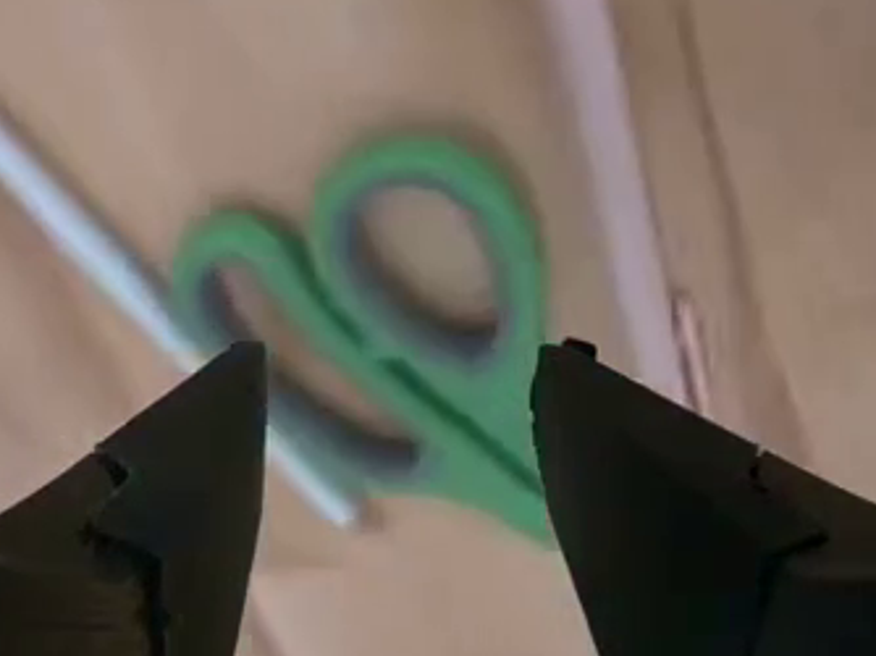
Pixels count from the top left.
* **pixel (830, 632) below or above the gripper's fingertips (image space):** Below
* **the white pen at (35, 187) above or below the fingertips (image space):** Above
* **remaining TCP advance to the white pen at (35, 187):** 7.0 centimeters
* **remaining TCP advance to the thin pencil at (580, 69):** 3.9 centimeters
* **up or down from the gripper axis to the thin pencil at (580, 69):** Up
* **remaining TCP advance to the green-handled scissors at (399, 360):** 5.1 centimeters
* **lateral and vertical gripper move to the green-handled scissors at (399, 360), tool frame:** Right: 0.3 centimeters; down: 2.6 centimeters
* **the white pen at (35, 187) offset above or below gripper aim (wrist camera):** Up: 0.3 centimeters
